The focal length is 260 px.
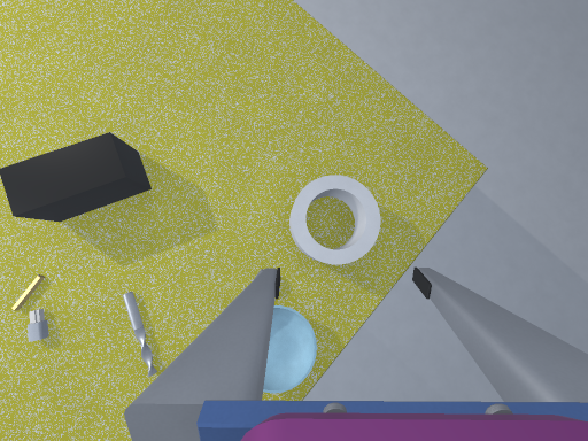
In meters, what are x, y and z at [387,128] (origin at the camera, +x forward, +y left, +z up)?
(0.392, -0.141, 0.139)

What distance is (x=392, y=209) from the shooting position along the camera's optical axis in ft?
1.245

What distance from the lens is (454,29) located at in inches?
47.30

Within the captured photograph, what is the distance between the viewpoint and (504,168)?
1.143 m

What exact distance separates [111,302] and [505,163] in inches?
57.68

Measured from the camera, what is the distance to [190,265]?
353 mm

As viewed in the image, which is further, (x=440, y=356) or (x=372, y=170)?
(x=440, y=356)

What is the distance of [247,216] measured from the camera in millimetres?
365

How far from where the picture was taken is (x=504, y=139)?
115.8cm

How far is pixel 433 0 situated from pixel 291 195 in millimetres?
1450

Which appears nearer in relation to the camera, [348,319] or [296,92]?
[348,319]

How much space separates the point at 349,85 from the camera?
39.6 cm

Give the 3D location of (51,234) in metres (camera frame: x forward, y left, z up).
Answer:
(0.347, 0.323, -0.019)

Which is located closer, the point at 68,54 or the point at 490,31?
the point at 68,54

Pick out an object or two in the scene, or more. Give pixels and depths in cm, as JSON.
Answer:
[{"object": "plug", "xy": [37, 325], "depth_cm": 32.2}, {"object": "bowl", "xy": [288, 350], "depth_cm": 34.6}, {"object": "block", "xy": [75, 179], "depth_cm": 29.6}]

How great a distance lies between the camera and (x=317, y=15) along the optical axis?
1.166 m

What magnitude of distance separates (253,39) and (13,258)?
0.448m

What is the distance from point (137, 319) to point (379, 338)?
0.946m
